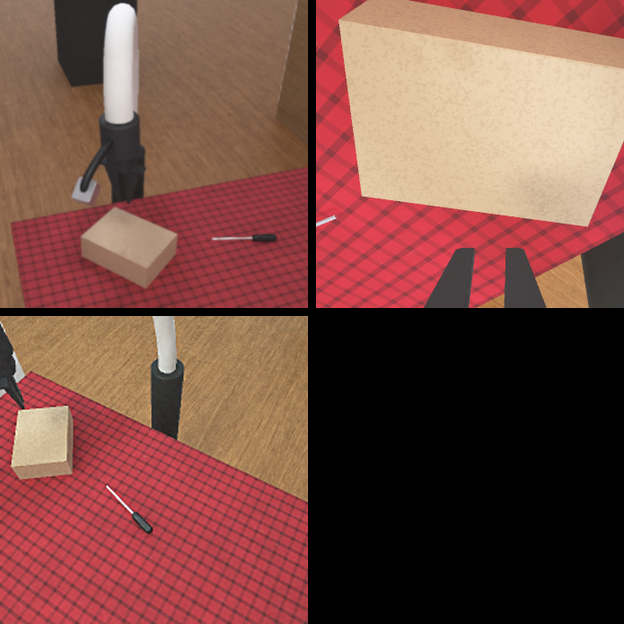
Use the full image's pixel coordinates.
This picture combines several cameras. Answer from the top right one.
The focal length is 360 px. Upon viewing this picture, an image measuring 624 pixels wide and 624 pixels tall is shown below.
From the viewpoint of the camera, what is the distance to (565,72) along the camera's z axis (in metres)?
0.174

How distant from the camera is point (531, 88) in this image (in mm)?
181

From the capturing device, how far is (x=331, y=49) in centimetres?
24.3

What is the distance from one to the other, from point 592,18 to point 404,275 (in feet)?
0.994

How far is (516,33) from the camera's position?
19.2 centimetres

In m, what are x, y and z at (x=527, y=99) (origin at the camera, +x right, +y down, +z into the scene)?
(0.030, -0.029, 0.185)

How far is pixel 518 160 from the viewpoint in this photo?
208 millimetres

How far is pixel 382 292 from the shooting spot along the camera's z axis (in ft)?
1.317

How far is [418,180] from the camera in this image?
0.746 feet

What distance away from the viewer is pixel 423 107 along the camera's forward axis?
0.197 m

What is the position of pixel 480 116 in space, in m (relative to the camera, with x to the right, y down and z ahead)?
(0.006, -0.020, 0.195)

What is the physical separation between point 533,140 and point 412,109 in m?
0.068

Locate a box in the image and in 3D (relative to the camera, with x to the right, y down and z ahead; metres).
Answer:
(486, 109), at (0.009, -0.024, 0.192)
